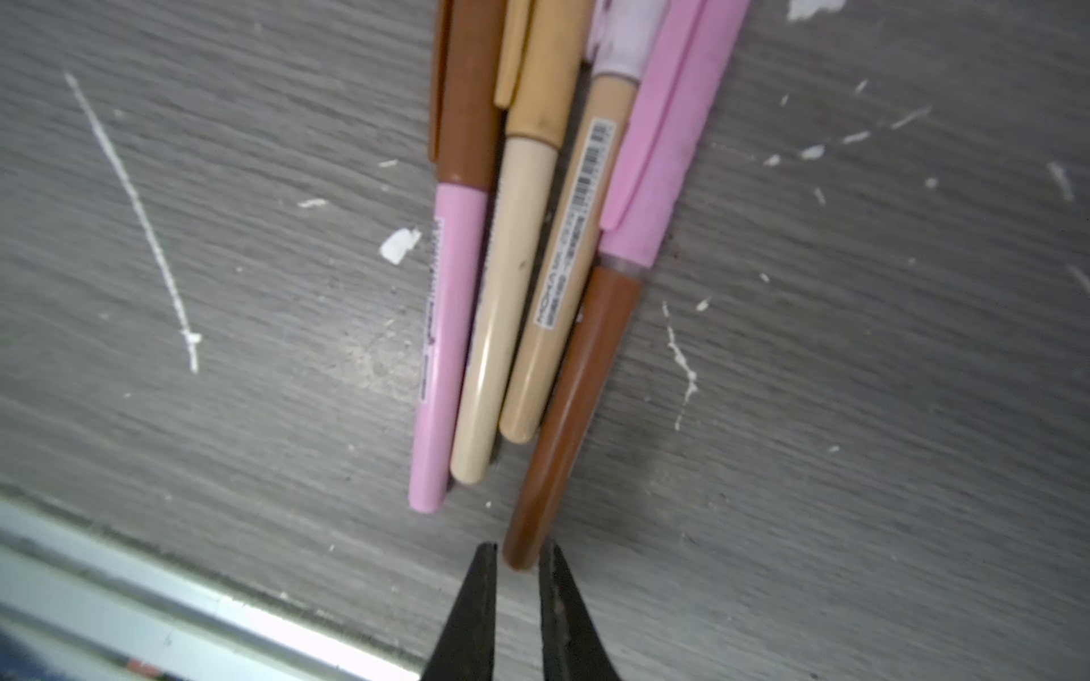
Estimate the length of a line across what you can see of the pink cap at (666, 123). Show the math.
Physical span ≈ 1.5 cm
Opposite edges: (632, 111), (699, 135)
Span in pixels = sqrt((699 - 632)^2 + (135 - 111)^2) = 71 px
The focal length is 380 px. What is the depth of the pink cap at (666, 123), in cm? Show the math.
Distance from the camera = focal length * physical span / span in pixels = 380 * 1.5 / 71 = 8.0 cm
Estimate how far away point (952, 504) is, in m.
0.10
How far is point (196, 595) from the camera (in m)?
0.13
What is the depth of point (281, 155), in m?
0.10
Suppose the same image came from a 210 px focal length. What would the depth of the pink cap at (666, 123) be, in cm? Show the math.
Distance from the camera = focal length * physical span / span in pixels = 210 * 1.5 / 71 = 4.4 cm
